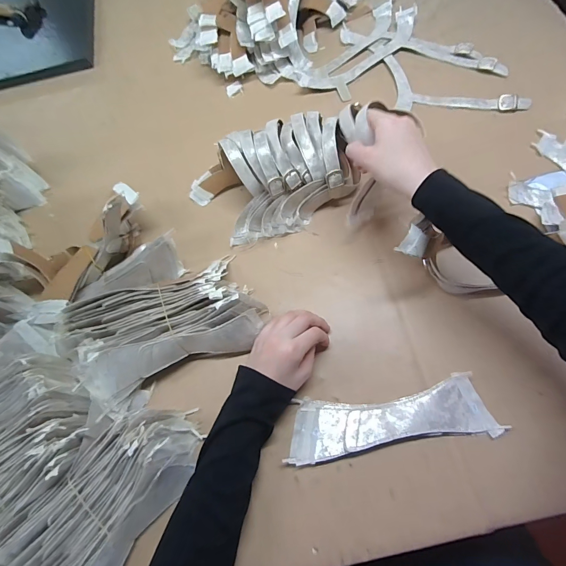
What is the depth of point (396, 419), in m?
0.378
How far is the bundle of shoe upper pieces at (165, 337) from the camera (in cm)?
42.9
